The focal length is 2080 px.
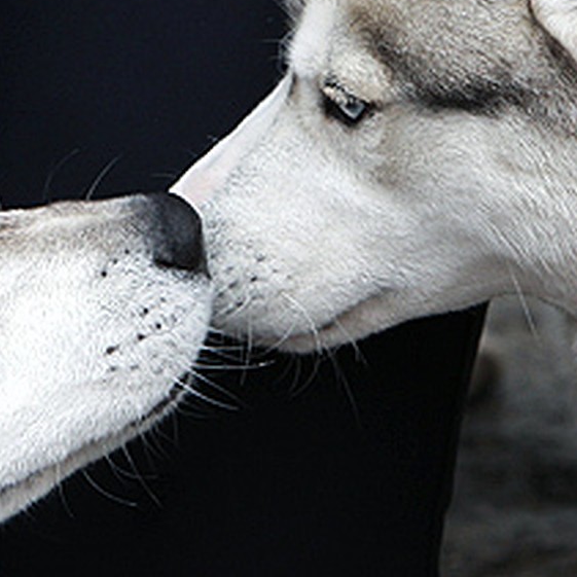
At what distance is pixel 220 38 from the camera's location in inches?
89.7

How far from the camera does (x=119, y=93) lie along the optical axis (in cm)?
223

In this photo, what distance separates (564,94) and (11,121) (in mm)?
610

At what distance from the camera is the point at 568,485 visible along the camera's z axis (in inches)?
171

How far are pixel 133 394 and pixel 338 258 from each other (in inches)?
11.0

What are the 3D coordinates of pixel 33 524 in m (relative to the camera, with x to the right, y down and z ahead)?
(-0.30, 0.27, 2.40)

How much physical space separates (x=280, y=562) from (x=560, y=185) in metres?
0.52

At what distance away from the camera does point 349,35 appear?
228 centimetres

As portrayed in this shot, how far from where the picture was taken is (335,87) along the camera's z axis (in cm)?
228

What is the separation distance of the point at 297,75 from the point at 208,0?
14cm

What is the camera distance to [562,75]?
2.14m

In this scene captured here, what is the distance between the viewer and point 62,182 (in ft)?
7.68

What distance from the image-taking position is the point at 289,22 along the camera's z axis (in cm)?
234

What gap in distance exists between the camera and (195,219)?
2300mm

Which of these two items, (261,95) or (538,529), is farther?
(538,529)

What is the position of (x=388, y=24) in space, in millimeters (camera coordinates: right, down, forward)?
(108, -287, 2256)

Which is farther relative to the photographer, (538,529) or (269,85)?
(538,529)

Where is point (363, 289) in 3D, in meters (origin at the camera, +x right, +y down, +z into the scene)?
(0.08, 0.00, 2.31)

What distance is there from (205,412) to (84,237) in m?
0.26

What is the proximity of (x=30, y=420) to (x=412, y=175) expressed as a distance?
49 centimetres
